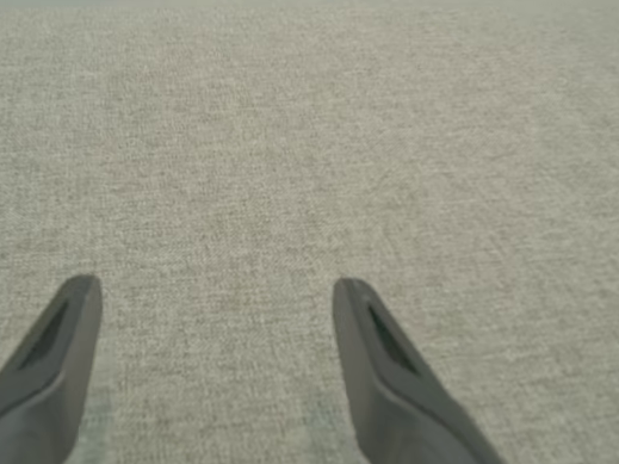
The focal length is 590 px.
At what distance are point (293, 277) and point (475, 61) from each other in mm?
146

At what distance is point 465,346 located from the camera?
0.138 metres

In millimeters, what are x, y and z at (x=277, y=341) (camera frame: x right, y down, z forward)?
(-7, 25, 131)

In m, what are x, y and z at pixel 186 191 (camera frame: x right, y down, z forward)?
(-0.035, -0.012, 0.165)

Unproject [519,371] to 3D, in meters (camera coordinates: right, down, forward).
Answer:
(0.044, 0.030, 0.135)

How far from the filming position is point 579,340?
144 millimetres

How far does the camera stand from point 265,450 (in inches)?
4.41

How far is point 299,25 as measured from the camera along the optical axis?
0.271 m

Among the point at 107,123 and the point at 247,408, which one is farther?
the point at 107,123

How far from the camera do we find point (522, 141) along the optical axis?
204 mm

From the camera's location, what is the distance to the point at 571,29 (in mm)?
290

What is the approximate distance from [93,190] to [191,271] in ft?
0.142

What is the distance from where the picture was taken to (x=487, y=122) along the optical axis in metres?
0.211

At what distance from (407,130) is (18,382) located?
15.6 centimetres

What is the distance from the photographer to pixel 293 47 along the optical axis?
0.248 meters

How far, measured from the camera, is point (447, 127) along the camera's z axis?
0.206 meters

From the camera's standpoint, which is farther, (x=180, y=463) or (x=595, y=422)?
(x=595, y=422)

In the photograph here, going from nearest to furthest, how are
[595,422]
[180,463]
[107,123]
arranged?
[180,463], [595,422], [107,123]

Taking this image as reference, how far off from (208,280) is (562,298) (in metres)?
0.085

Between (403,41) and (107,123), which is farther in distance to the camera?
(403,41)

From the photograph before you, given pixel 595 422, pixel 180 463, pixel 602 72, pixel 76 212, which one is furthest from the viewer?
pixel 602 72

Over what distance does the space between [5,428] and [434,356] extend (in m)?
0.094

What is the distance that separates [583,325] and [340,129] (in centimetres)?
9.2
